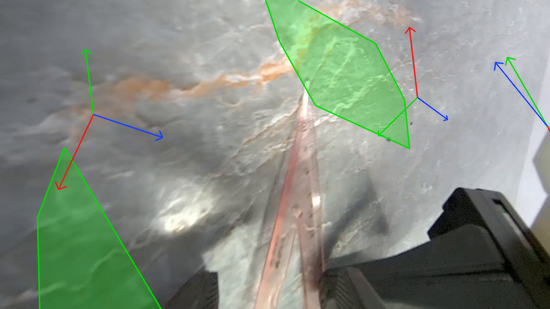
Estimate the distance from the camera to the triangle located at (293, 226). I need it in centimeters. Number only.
12.1

